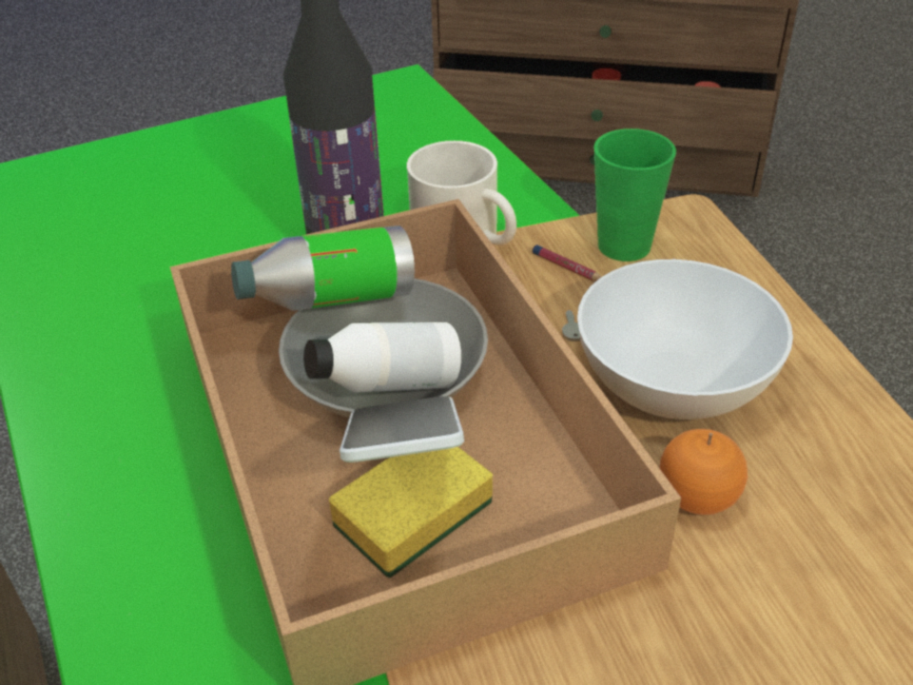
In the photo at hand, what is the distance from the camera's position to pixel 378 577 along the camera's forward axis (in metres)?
0.680

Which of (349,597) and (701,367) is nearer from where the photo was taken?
(349,597)

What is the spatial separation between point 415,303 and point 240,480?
26.7 cm

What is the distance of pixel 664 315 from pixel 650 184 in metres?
0.121

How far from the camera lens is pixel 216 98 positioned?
295.6 cm

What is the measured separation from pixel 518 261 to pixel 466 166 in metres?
0.111

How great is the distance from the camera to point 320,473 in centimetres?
75.3

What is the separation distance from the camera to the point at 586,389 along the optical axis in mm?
720

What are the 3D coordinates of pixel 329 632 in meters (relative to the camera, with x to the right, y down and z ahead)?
(-0.074, 0.168, 0.580)

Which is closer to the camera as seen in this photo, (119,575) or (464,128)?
(119,575)

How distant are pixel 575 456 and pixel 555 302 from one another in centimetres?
19.2

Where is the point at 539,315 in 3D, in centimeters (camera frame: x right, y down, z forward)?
(6.5, -2.1, 77.5)

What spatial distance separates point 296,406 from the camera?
31.79 inches

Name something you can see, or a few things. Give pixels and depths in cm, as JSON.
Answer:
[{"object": "sponge", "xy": [410, 505], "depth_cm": 68.7}, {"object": "key", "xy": [571, 328], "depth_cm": 87.3}]

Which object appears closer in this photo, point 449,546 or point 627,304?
point 449,546

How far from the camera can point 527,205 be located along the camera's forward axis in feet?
3.384

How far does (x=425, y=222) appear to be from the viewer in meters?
0.897

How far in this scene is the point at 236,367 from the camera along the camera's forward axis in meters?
0.845
